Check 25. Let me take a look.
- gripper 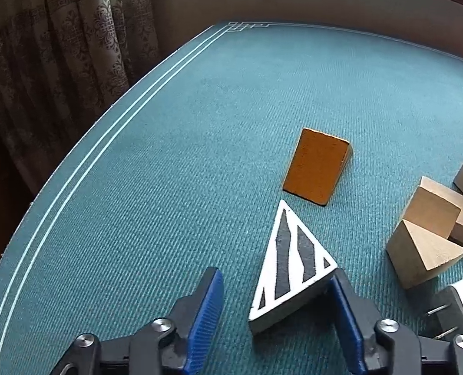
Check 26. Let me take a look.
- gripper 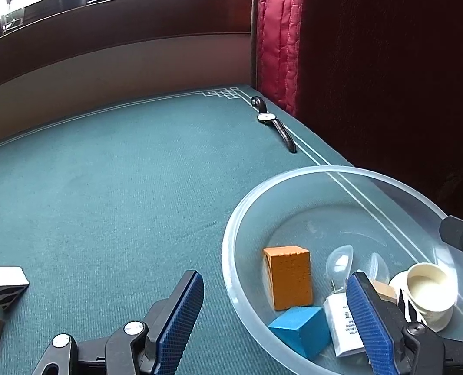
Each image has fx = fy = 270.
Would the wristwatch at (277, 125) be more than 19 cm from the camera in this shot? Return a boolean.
True
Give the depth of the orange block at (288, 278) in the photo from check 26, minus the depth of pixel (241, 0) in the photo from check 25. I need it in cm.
-32.0 cm.
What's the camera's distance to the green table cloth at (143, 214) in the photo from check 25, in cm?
16.3 cm.
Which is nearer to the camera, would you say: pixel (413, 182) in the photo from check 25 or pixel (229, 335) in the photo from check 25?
Pixel (229, 335) in the photo from check 25.
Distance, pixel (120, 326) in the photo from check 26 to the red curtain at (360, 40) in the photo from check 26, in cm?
53.5 cm.
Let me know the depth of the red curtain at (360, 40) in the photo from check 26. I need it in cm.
39.3 cm.
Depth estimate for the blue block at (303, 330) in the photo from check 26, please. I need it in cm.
14.4 cm.
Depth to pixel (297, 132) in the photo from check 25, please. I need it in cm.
20.1 cm.
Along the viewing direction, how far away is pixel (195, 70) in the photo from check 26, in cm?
59.2 cm.
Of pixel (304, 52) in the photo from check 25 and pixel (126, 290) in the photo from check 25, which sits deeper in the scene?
Pixel (304, 52) in the photo from check 25.
